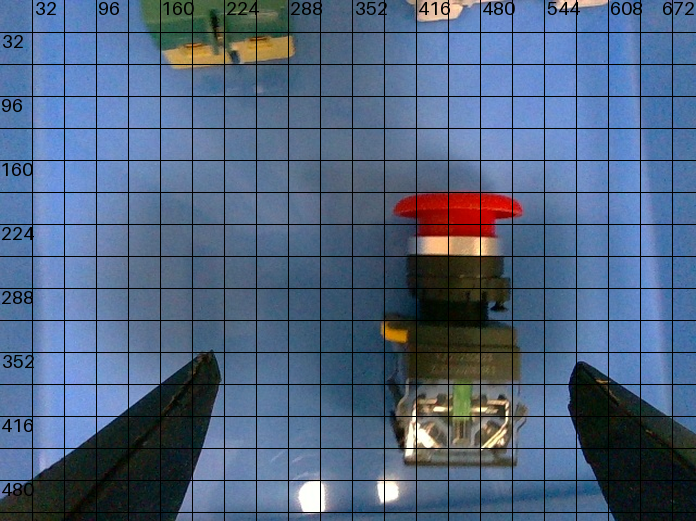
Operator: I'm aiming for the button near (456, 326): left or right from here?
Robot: Right
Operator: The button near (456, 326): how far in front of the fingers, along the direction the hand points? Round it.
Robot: Roughly 2 cm
